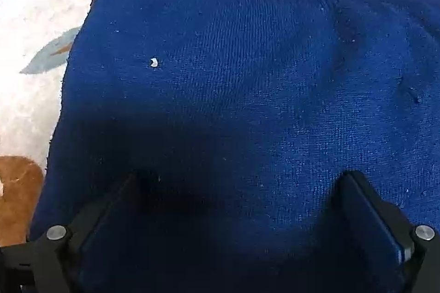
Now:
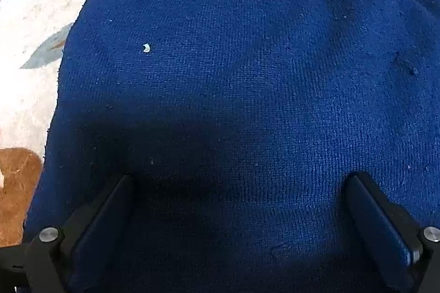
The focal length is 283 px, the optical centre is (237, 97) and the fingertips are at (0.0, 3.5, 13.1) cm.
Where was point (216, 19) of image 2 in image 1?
[224, 37]
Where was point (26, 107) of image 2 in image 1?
[25, 114]
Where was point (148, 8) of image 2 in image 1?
[155, 20]
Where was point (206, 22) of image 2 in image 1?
[214, 39]
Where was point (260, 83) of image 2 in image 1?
[267, 106]
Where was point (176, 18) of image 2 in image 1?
[184, 32]
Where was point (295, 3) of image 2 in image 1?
[303, 24]
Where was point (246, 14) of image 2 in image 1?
[253, 33]
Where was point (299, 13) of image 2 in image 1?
[306, 34]
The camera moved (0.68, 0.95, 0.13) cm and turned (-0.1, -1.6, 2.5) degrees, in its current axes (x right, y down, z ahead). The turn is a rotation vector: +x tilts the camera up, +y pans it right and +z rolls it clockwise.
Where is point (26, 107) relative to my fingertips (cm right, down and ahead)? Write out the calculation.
Same point in image 1: (25, 114)
Lens distortion: too large to triangulate
Depth ≈ 14.1 cm
Right of the camera ≈ -13.3 cm
Down from the camera ≈ 0.7 cm
Offset = (right, down, depth) − fingertips = (-13.3, 0.7, 14.1) − (0.0, 3.5, 13.1) = (-13.3, -2.8, 1.0) cm
Between the fingers? no
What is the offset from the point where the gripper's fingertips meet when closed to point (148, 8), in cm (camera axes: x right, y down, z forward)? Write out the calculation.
Same point in image 1: (155, 20)
Lens distortion: too large to triangulate
Depth ≈ 14.4 cm
Right of the camera ≈ -4.9 cm
Down from the camera ≈ -4.8 cm
Offset = (right, down, depth) − fingertips = (-4.9, -4.8, 14.4) − (0.0, 3.5, 13.1) = (-4.9, -8.3, 1.3) cm
Between the fingers? no
